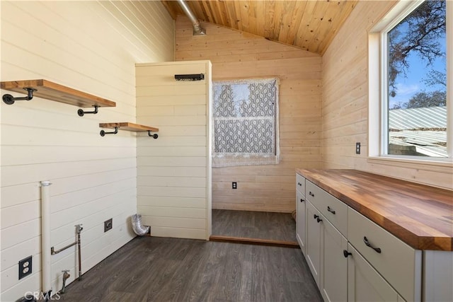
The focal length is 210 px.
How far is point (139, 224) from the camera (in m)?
2.488
